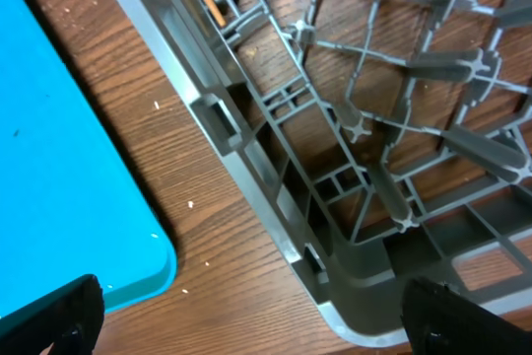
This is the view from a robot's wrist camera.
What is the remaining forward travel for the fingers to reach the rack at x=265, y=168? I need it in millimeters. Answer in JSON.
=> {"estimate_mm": 91}
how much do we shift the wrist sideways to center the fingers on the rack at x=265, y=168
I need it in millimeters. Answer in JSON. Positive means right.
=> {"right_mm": 7}
